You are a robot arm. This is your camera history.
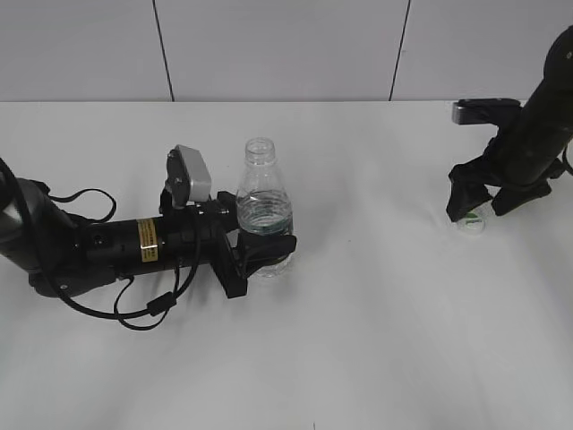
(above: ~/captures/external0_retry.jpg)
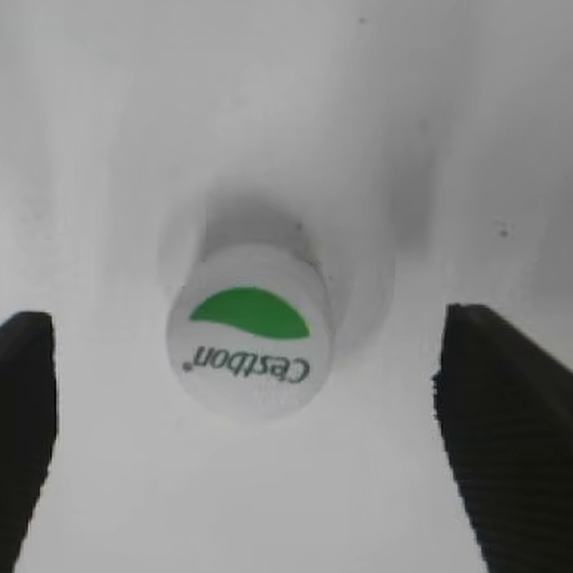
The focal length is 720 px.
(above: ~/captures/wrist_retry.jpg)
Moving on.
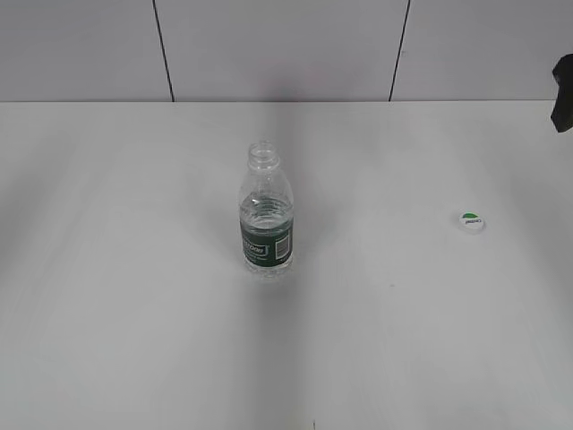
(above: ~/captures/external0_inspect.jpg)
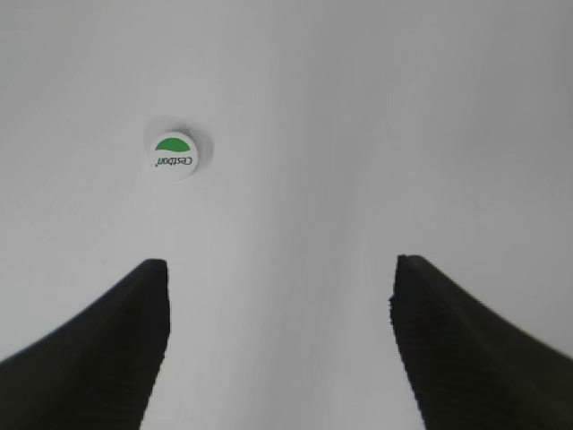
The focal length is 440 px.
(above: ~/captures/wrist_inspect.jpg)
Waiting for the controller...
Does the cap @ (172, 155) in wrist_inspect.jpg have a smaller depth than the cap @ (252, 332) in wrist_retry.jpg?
No.
